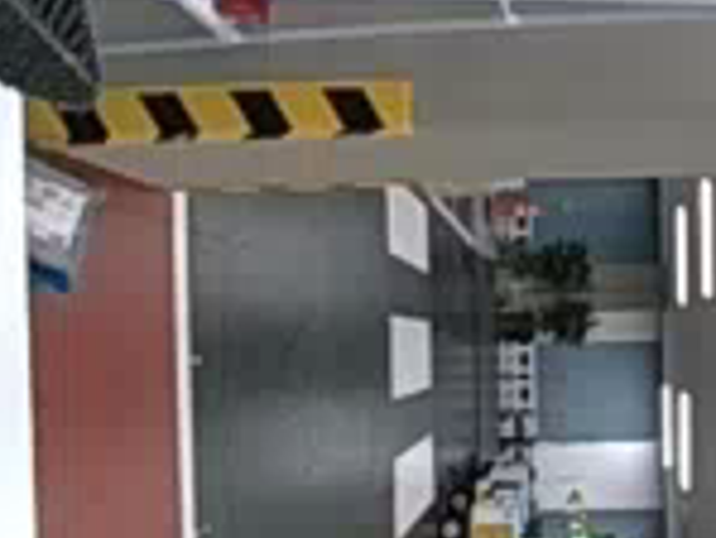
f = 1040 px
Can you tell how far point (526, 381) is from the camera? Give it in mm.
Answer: ~12494 mm.
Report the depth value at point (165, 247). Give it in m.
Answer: ~3.105 m.
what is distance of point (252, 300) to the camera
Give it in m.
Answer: ~3.887 m.
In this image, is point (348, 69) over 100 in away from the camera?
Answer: No.
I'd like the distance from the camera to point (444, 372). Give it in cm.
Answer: ~936.6 cm.
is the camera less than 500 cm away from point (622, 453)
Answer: No.
